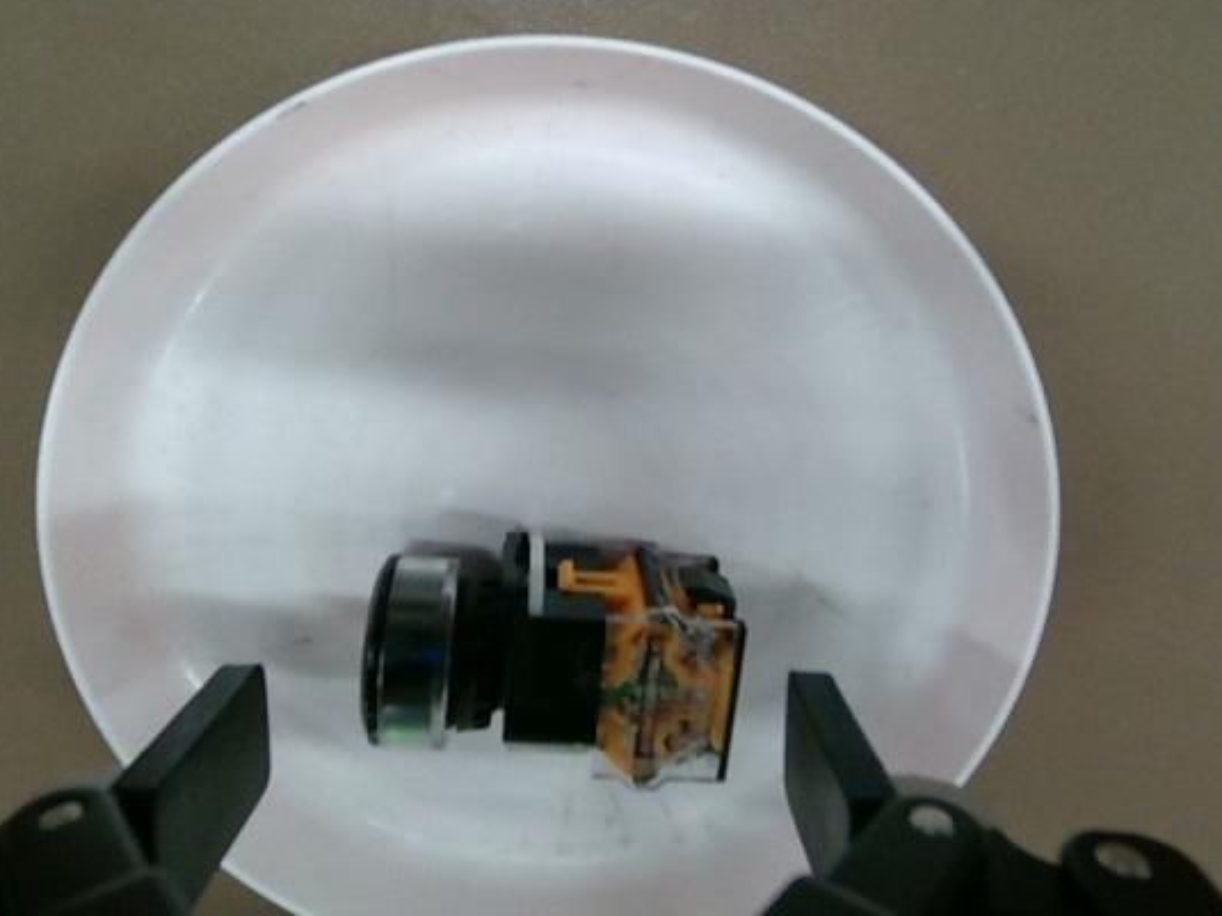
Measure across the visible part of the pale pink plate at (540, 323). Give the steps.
Real span ≈ 17.8 cm
Edges: (37, 476), (1056, 476)
Apparent span = 1056 − 37 = 1019 px
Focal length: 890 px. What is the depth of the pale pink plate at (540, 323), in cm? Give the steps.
Depth = focal length × real span / apparent span = 890 × 17.8 / 1019 = 15.5 cm
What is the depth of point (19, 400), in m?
0.173
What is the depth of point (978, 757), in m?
0.169
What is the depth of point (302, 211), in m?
0.160
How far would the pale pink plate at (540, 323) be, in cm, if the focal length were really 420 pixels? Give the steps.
Depth = focal length × real span / apparent span = 420 × 17.8 / 1019 = 7.3 cm
